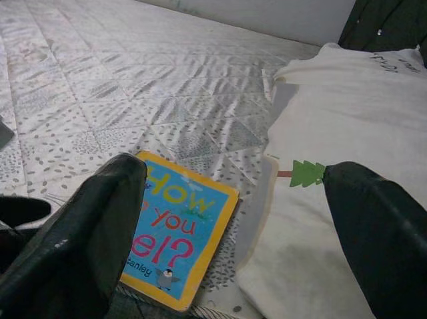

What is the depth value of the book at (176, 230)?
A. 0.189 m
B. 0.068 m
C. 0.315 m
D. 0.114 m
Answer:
C.
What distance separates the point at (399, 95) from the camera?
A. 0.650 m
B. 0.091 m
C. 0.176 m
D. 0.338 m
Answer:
D.
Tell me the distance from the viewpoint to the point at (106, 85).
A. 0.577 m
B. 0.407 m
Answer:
A.
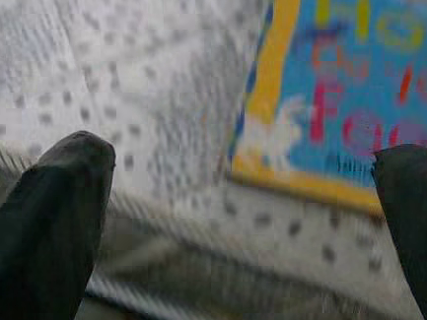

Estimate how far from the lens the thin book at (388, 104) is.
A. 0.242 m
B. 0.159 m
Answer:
A.
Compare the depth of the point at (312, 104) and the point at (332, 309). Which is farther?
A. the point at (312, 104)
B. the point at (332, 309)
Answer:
A.
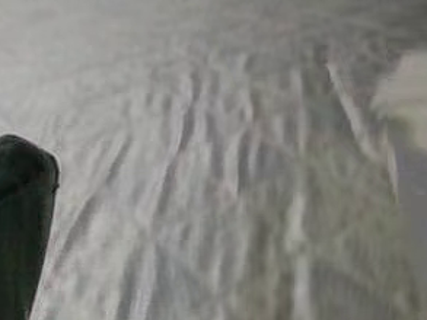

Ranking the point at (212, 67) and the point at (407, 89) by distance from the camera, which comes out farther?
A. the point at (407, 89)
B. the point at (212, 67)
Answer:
B.
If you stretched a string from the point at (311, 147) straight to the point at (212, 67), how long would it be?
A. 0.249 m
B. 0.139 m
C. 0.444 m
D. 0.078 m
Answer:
A.
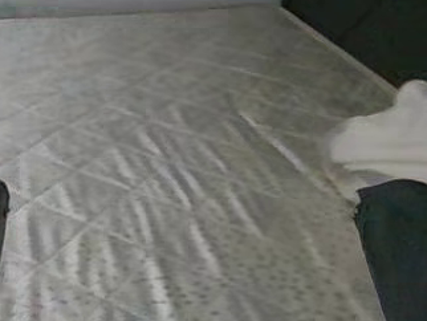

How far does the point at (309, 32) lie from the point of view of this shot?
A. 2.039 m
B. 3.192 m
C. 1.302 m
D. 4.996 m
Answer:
C.
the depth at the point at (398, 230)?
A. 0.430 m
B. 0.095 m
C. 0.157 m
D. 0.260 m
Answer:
B.
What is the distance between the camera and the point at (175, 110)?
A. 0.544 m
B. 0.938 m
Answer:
B.
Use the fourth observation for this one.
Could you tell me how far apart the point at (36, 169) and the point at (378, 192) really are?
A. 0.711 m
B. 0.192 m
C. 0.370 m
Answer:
A.
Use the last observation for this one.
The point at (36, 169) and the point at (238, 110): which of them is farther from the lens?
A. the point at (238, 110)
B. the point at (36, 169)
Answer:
A.
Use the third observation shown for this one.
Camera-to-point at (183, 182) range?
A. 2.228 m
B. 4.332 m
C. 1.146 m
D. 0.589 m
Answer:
D.
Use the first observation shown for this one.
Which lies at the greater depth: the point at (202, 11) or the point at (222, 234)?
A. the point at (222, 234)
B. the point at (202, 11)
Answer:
B.
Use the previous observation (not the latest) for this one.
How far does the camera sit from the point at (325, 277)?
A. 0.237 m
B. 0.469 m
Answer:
B.
